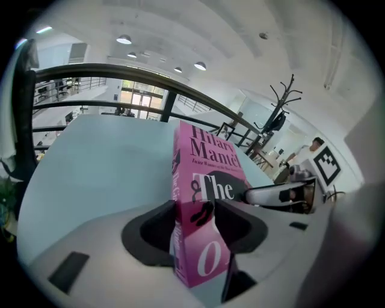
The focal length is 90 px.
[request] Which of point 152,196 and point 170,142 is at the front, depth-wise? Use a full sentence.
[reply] Between point 152,196 and point 170,142, the one more in the foreground is point 152,196.
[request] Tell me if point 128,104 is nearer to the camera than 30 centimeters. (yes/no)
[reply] No.
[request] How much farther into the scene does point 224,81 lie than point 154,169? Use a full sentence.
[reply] Relative to the camera, point 224,81 is deeper than point 154,169 by 314.5 centimeters.
